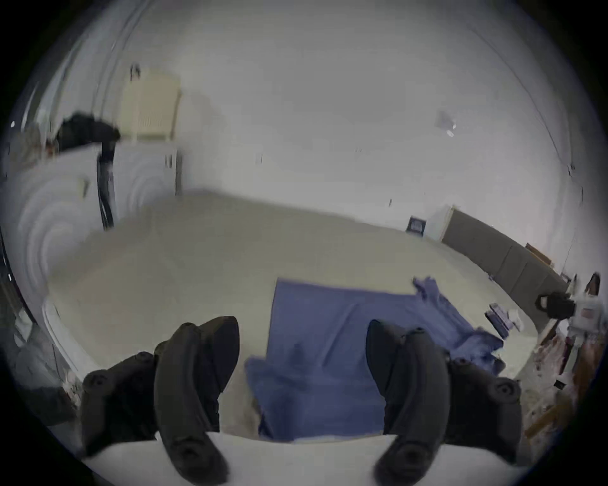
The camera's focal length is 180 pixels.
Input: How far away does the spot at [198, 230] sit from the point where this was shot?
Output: Measured from the camera, the spot at [198, 230] is 22.9 inches away.
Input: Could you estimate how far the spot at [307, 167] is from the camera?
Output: From where the picture was taken, the spot at [307, 167] is about 44.1 inches away.
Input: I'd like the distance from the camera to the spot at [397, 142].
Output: As far as I can tell, the spot at [397, 142] is 40.2 inches from the camera.
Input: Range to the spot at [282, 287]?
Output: The spot at [282, 287] appears at a camera distance of 16.9 inches.
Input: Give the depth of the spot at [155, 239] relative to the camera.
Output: The camera is separated from the spot at [155, 239] by 18.2 inches.
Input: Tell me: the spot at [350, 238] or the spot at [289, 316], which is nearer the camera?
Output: Between the spot at [350, 238] and the spot at [289, 316], the one closer to the camera is the spot at [289, 316].
